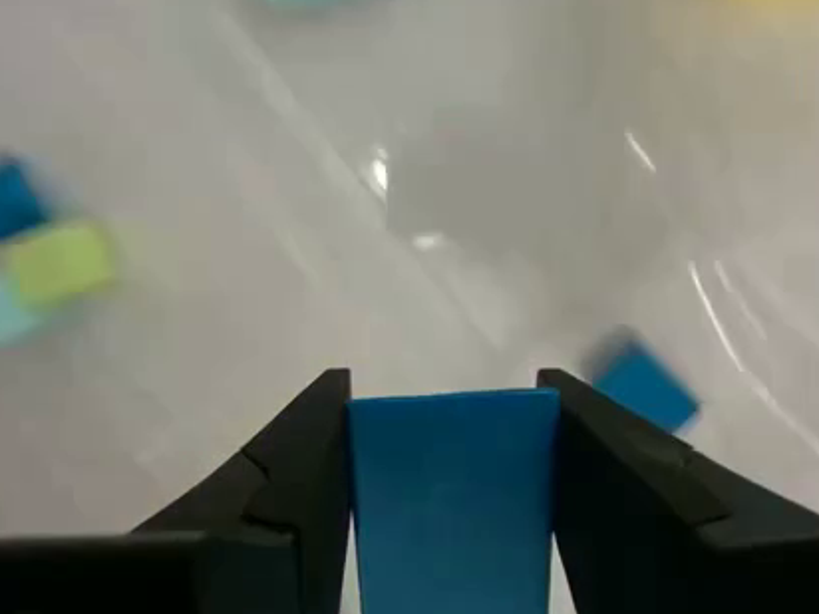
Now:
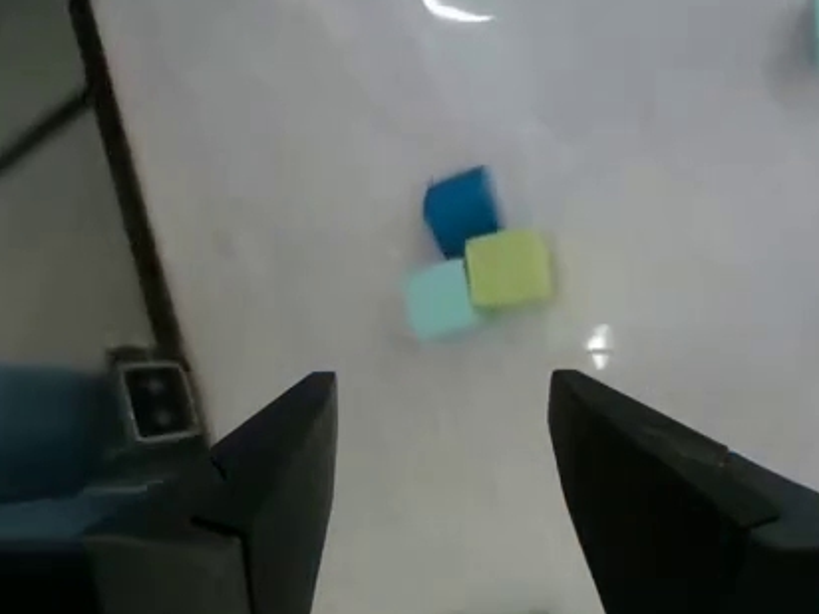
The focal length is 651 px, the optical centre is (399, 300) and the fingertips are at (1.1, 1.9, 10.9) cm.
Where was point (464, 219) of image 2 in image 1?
[10, 217]
